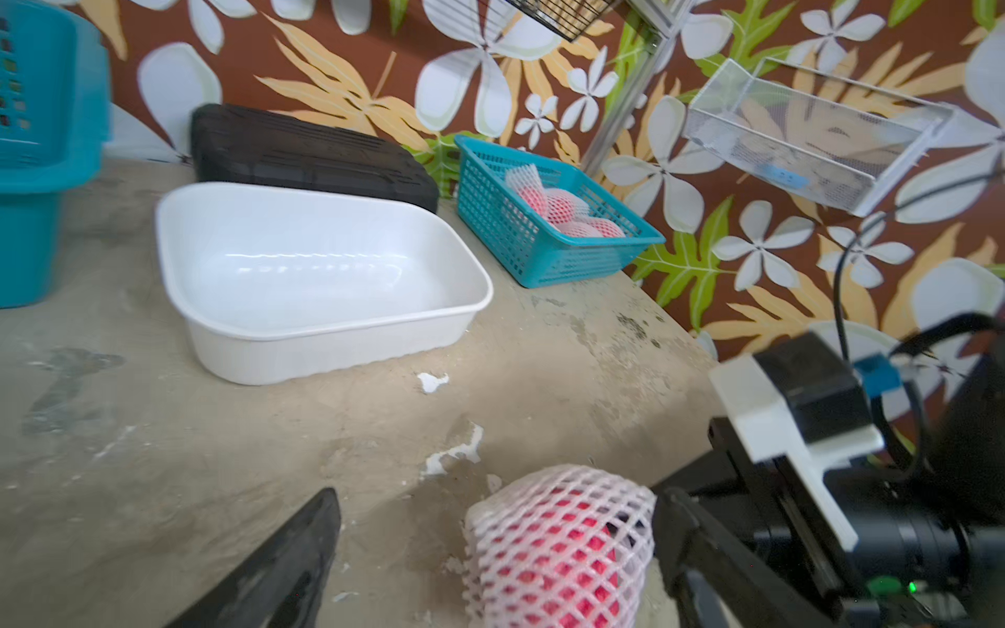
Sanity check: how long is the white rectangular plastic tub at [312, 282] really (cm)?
Somewhere around 24.9 cm.
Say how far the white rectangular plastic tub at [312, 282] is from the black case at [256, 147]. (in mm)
The distance is about 133 mm.
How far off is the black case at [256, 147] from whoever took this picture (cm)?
The depth is 33.7 cm.
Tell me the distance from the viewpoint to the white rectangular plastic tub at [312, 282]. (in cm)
33.7 cm, roughly.
